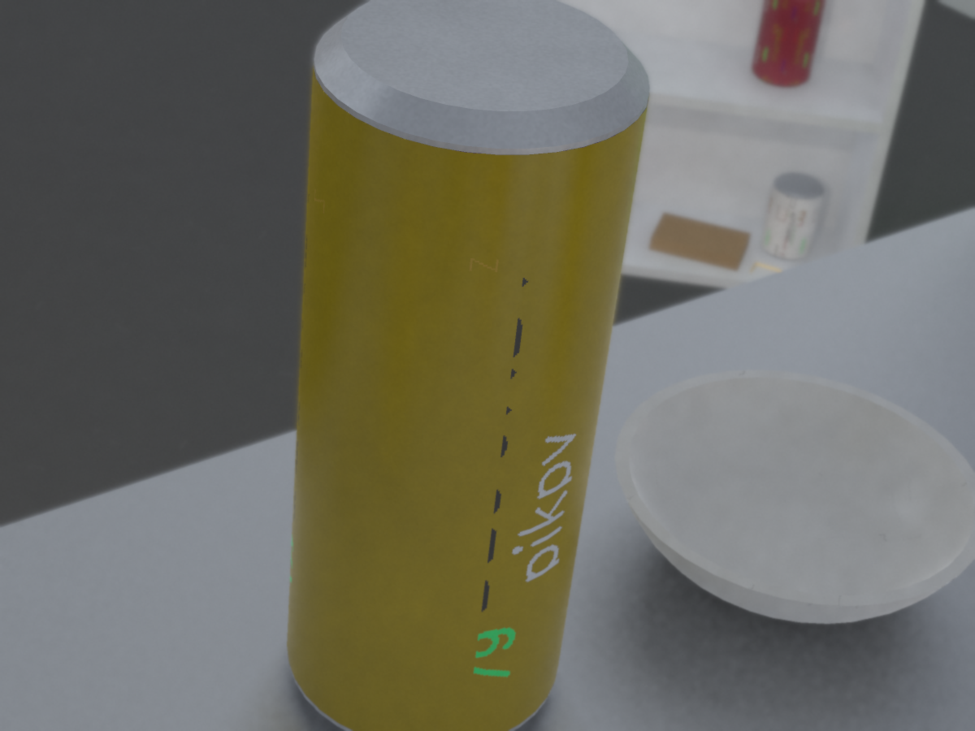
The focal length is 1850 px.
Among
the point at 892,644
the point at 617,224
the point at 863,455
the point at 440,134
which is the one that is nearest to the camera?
the point at 440,134

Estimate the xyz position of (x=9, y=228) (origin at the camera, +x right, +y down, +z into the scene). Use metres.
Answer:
(-0.672, -0.193, 2.607)

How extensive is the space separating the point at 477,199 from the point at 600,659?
0.130 meters

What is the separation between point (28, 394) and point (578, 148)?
2106 mm

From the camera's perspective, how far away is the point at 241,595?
377mm

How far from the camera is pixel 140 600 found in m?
0.373

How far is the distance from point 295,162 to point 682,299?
2.128 feet

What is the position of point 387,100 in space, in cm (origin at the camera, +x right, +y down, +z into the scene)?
(-1.5, -3.9, 27.3)

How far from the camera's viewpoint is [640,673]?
0.369 meters

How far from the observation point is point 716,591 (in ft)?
1.218

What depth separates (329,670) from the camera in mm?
339

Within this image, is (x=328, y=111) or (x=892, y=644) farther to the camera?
(x=892, y=644)

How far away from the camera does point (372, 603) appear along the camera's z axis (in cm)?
32.4

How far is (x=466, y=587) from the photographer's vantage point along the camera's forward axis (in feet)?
1.047

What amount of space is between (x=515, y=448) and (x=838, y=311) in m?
0.206

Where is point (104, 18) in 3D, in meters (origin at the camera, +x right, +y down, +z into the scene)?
(-0.659, -0.597, 3.188)

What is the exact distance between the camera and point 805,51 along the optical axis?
2.518 meters

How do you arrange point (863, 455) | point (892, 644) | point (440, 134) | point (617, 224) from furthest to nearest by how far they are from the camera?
point (863, 455) → point (892, 644) → point (617, 224) → point (440, 134)

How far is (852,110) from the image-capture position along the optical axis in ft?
8.244

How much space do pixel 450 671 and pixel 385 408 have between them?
0.189 ft

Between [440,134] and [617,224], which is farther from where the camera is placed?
[617,224]

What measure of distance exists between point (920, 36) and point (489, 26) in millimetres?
3305
